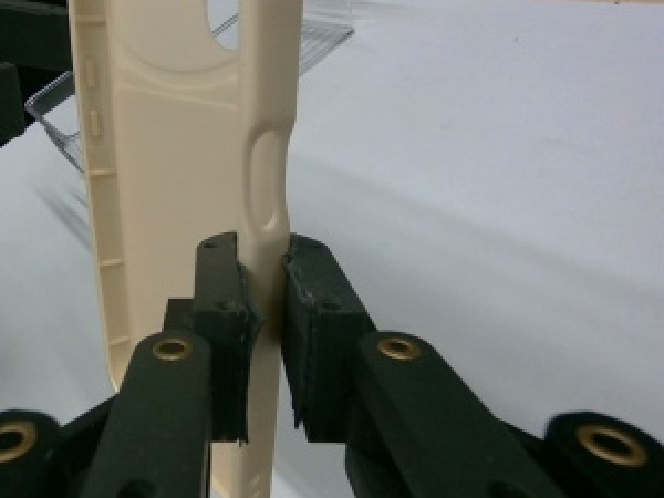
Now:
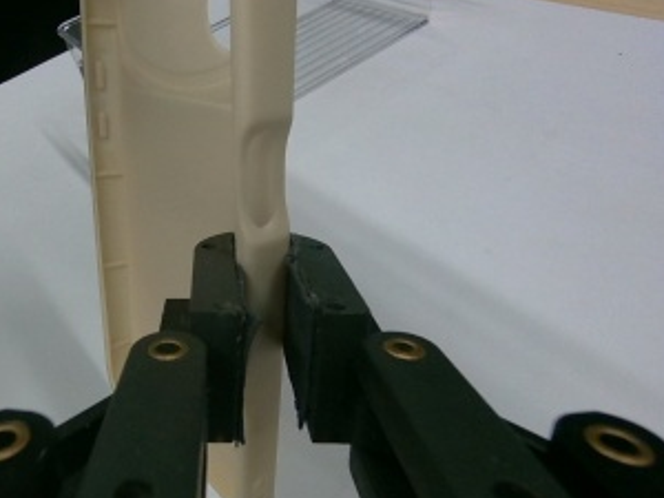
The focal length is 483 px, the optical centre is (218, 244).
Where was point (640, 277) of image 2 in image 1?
[506, 250]
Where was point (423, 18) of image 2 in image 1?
[349, 29]
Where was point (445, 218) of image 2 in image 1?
[353, 218]
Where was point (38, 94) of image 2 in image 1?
[29, 153]
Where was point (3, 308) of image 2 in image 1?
[6, 345]
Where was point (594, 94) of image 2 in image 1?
[490, 82]
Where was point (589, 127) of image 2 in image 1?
[482, 115]
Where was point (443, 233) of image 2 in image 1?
[350, 233]
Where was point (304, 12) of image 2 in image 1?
hidden
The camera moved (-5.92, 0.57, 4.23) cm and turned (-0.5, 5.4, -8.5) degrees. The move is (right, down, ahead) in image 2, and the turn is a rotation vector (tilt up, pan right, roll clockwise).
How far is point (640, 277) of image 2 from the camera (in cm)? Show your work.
Same point in image 1: (506, 250)
Lens distortion: small
Without the rotation = (506, 250) rotated by (0.5, -5.4, 8.5) degrees = (444, 283)
Parallax in x = 444 − 640 = -196 px
Pixels from centre = 444 − 218 = 226 px
Depth = (focal length × move right − pixels from centre × move ahead) / parallax = (483 × (-5.92) − 226 × 4.23) / (-196) = (-2859.36 − 955.98) / (-196) = -3815.34 / (-196) = 19.5 cm
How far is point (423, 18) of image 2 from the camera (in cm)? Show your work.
Same point in image 1: (349, 29)
Lens distortion: small
Without the rotation = (349, 29) rotated by (0.5, -5.4, 8.5) degrees = (332, 47)
Parallax in x = 332 − 423 = -91 px
Pixels from centre = 332 − 218 = 114 px
Depth = (focal length × move right − pixels from centre × move ahead) / parallax = (483 × (-5.92) − 114 × 4.23) / (-91) = (-2859.36 − 482.22) / (-91) = -3341.58 / (-91) = 36.7 cm
